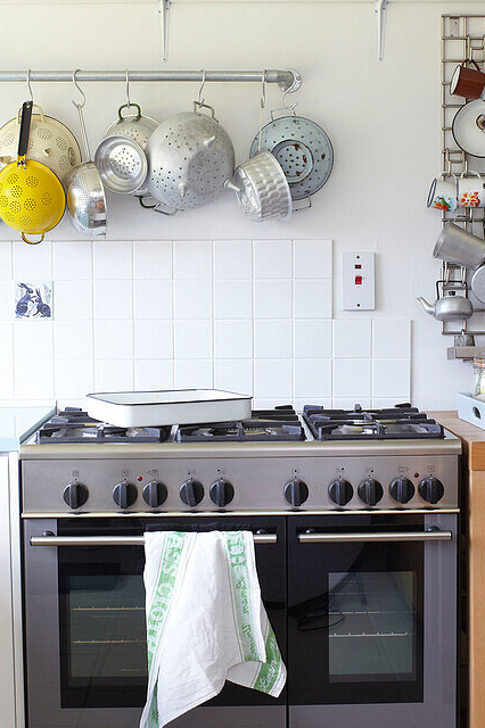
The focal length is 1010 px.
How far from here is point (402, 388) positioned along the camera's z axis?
2812 millimetres

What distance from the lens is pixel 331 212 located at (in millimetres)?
2780

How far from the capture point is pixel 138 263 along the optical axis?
278 centimetres

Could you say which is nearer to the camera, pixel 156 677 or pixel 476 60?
pixel 156 677

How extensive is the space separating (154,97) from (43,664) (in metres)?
1.50

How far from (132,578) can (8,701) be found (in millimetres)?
393

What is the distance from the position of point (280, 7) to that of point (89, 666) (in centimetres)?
178

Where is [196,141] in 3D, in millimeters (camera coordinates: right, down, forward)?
(-116, -563, 2536)

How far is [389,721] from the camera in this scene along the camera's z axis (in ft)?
7.24

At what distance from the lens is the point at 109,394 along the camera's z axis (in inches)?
100

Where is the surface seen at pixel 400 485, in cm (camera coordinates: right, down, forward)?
(34, 26, 214)

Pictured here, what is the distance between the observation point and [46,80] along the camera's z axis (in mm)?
2677

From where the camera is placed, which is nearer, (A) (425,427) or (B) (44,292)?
(A) (425,427)

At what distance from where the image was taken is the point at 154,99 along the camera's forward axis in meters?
2.75

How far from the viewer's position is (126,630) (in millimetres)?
2203

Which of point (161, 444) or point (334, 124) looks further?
point (334, 124)

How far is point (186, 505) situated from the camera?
2.16 m

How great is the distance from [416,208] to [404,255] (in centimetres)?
13

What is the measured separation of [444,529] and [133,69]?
1.48 m

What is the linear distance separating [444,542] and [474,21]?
1467 mm

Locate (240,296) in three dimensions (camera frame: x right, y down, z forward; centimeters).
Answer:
(0, -19, 279)
